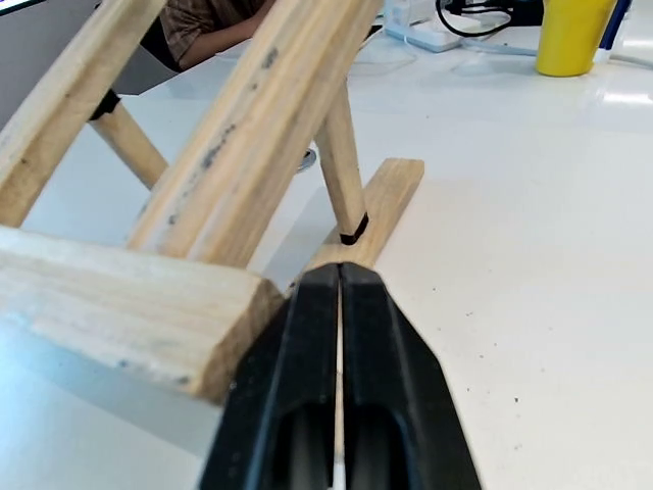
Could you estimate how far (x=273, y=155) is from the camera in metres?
0.109

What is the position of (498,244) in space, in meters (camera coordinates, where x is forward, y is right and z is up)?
(0.233, 0.126, 0.012)

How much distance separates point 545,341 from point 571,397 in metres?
0.032

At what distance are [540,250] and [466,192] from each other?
0.083 metres

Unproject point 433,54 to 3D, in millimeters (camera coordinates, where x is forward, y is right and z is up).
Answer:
(548, 180, 363)

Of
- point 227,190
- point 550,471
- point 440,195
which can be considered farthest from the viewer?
point 440,195

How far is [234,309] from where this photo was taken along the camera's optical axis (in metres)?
0.071

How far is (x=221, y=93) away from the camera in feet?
0.397

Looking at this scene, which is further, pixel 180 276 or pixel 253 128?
pixel 253 128

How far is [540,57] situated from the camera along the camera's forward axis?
0.416 meters

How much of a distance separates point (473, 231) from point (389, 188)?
0.079 meters

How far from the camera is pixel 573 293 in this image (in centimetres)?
19.6

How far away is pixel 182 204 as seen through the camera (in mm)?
105

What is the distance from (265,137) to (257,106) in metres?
0.013

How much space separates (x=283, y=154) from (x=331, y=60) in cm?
4.6

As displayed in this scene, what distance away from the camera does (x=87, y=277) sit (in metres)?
0.090

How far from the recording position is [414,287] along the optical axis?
0.717ft

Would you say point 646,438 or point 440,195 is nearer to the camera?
point 646,438

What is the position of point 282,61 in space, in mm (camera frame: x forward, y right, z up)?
(117, -18, 74)

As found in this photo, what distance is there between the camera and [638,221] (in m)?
0.226

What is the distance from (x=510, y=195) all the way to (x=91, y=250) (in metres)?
0.290

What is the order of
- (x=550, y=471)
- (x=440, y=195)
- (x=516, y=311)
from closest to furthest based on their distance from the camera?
(x=550, y=471), (x=516, y=311), (x=440, y=195)

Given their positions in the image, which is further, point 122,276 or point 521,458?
point 521,458
